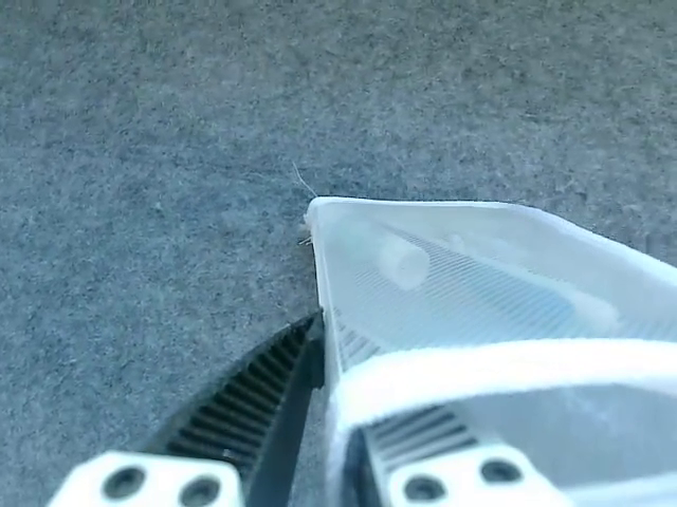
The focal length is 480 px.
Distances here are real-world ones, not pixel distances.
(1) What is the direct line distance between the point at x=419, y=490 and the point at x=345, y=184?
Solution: 23.9 cm
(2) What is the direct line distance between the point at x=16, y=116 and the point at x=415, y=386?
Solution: 35.8 cm
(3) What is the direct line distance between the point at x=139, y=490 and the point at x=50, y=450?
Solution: 26.9 cm
